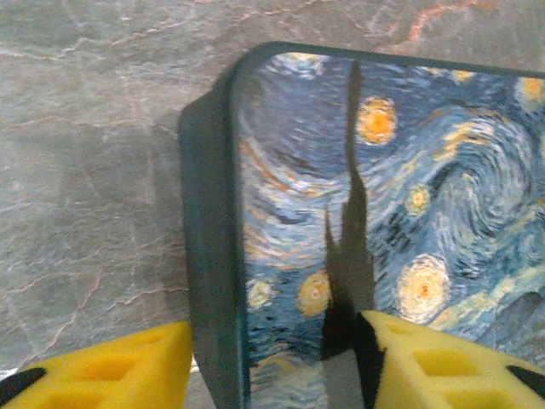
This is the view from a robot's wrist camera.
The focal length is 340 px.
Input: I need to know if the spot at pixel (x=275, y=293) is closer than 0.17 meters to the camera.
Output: yes
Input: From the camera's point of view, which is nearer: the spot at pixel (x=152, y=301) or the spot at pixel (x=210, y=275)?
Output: I'd say the spot at pixel (x=210, y=275).
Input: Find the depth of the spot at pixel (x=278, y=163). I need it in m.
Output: Roughly 0.075 meters.
